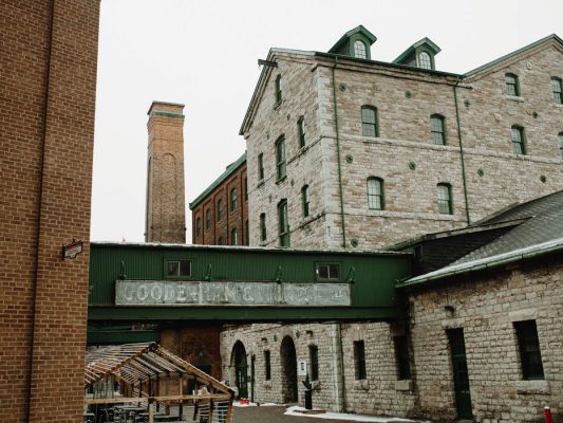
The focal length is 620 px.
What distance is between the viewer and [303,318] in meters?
18.1

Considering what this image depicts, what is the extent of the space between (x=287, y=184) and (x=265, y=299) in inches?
464

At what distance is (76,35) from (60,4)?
1.94 ft

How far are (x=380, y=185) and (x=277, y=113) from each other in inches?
288

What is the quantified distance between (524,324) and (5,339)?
1236 centimetres

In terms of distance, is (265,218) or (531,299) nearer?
(531,299)

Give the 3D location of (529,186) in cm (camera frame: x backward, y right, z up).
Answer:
(-2866, 1140, 114)

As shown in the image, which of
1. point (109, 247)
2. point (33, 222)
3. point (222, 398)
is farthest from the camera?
point (109, 247)

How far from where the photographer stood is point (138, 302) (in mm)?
15773

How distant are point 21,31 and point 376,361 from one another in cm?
1597

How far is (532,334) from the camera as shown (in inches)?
617

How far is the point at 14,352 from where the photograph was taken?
918 centimetres

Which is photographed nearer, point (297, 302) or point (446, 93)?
point (297, 302)

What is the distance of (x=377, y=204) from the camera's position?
85.1 feet

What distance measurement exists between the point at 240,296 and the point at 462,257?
7261 mm

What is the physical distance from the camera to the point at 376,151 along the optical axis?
26.4 meters

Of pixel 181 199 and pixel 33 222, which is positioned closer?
pixel 33 222

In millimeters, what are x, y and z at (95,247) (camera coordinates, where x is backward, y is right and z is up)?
(-15605, -4686, -918)

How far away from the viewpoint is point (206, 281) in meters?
16.9

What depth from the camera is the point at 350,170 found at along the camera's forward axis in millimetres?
25674

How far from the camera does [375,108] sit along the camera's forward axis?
2703cm

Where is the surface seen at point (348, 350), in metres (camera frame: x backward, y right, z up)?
(-23.22, 2.48, -5.18)

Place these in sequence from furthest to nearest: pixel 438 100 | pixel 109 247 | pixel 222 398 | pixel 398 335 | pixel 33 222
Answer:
pixel 438 100
pixel 398 335
pixel 109 247
pixel 222 398
pixel 33 222
